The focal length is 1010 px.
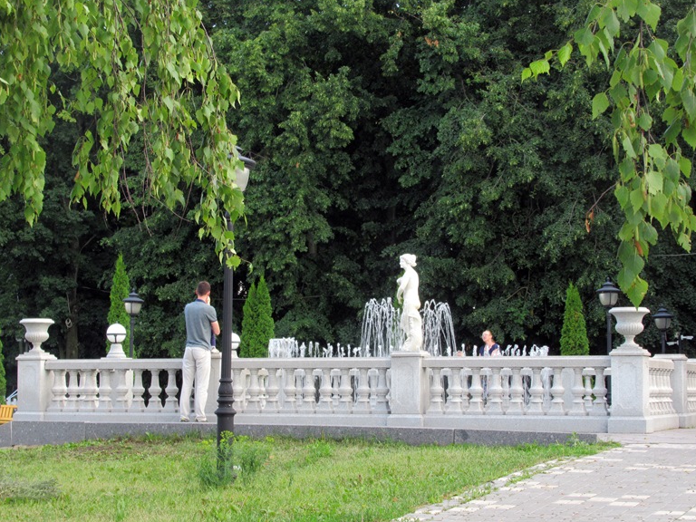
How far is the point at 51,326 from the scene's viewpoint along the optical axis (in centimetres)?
3980

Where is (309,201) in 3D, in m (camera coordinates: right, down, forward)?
(-1.22, -1.88, 31.92)

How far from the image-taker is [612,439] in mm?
13193

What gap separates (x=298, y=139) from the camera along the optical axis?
31105mm

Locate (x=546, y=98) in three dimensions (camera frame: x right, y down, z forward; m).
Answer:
(5.98, -4.89, 30.33)

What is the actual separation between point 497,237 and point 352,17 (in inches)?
319

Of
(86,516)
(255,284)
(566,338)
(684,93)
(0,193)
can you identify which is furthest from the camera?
(255,284)

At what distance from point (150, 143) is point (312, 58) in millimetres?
26327

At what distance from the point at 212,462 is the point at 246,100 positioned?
2278cm

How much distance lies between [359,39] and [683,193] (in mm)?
29709

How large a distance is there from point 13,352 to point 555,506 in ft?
125

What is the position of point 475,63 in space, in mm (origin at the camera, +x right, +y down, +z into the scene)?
(3934, -6090, 31170)

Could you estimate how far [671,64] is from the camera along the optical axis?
14.0 feet

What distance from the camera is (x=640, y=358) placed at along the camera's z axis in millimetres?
13950

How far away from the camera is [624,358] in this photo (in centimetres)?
1401

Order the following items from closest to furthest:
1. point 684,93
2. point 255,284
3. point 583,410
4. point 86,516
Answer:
point 684,93, point 86,516, point 583,410, point 255,284

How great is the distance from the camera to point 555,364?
1445 centimetres

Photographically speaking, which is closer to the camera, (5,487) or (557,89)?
(5,487)

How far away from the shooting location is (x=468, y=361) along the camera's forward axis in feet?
48.9

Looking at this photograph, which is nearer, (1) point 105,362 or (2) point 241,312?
(1) point 105,362

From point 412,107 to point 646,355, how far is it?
2021 centimetres

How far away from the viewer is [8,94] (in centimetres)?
641

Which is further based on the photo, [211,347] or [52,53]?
[211,347]
